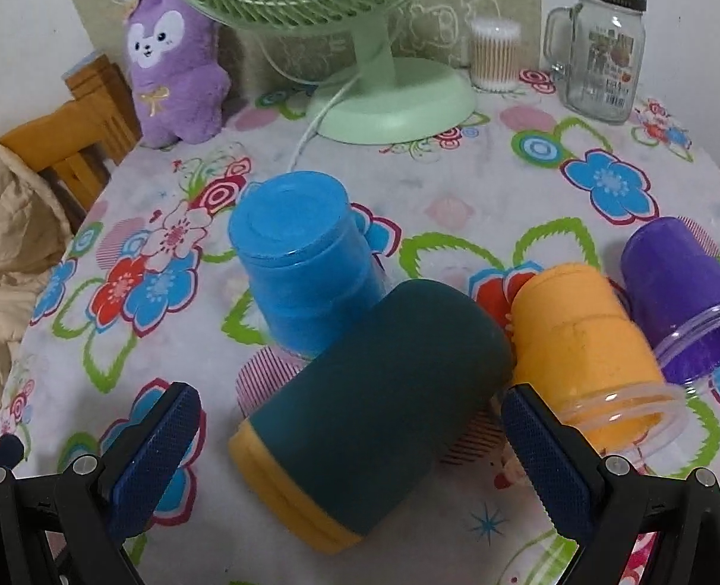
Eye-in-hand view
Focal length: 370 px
(1) Point to the blue cup, then give the depth in m. If it isn't there, say 'NOT_FOUND'.
Solution: (303, 257), 0.137 m
(2) does the point at (522, 388) exceed 0.06 m in distance from the camera
Return a boolean.
Solution: true
